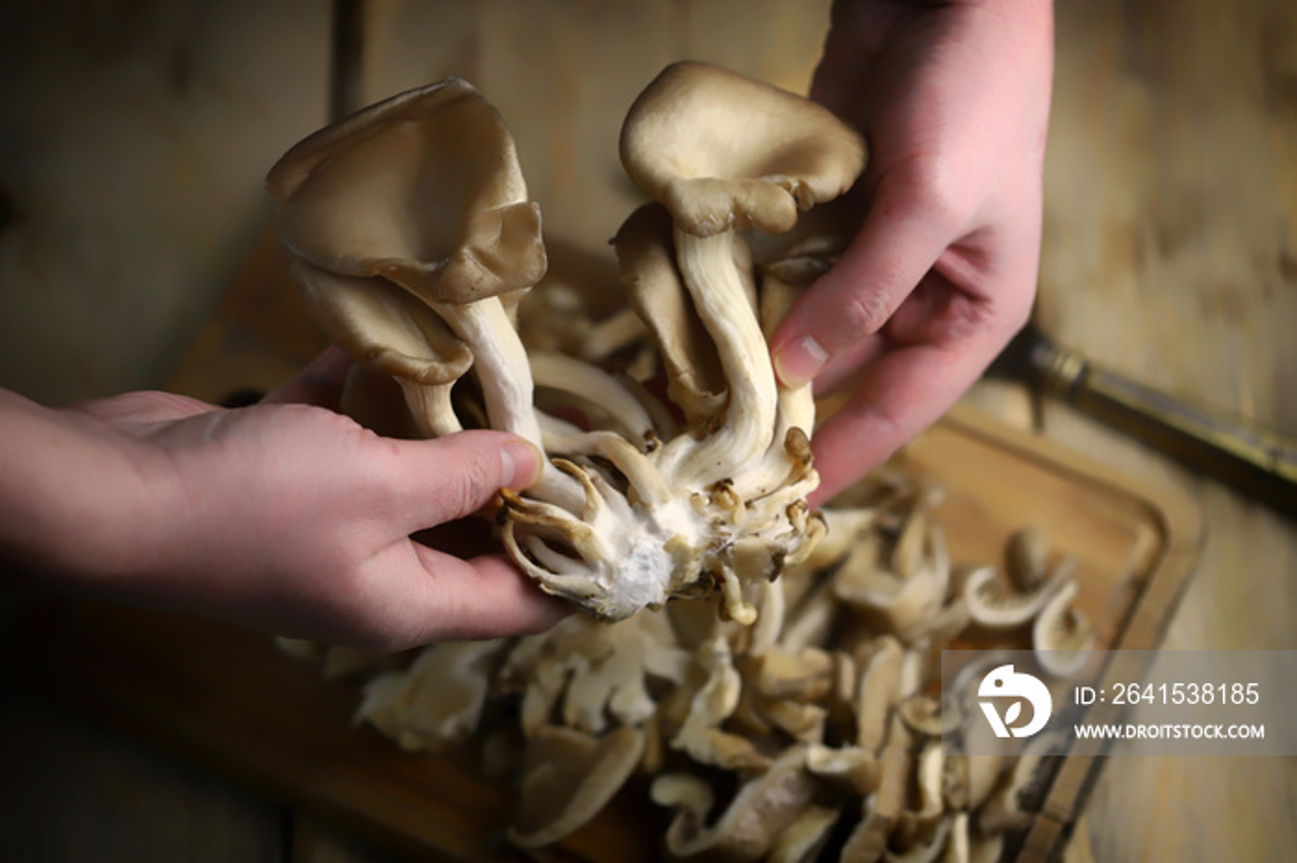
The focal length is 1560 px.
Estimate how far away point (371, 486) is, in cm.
38.1
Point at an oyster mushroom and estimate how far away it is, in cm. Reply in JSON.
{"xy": [419, 241], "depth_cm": 40.4}
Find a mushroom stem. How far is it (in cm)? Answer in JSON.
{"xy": [734, 362], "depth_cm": 42.0}
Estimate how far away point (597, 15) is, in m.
0.729
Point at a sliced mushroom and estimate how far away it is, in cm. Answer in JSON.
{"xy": [432, 695], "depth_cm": 52.4}
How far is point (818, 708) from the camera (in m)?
0.525
